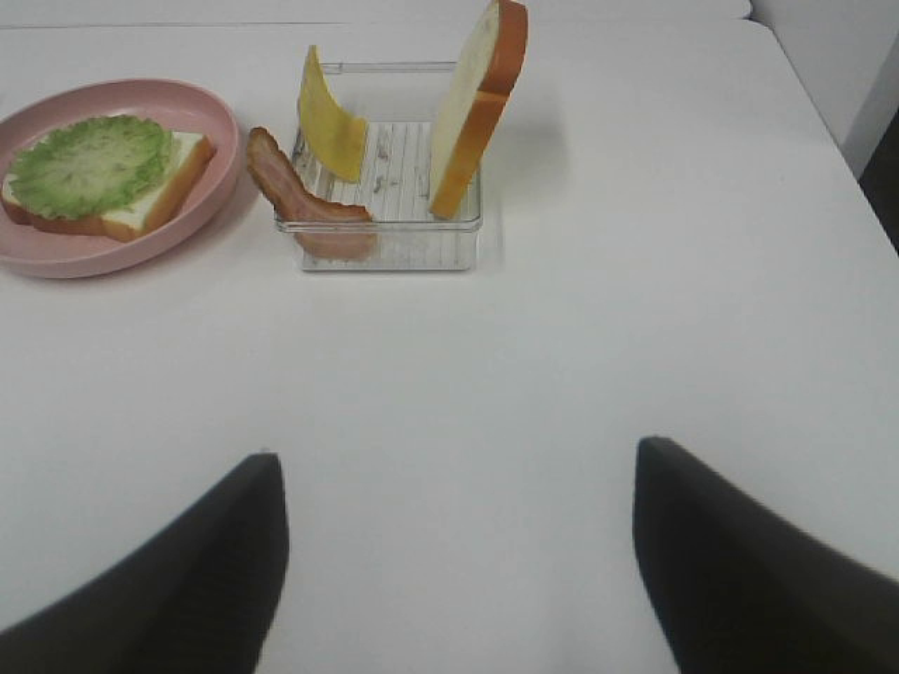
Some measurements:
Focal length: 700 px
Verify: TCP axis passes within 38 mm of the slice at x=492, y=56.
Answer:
No.
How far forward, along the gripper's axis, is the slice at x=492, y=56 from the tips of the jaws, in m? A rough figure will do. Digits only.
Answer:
0.32
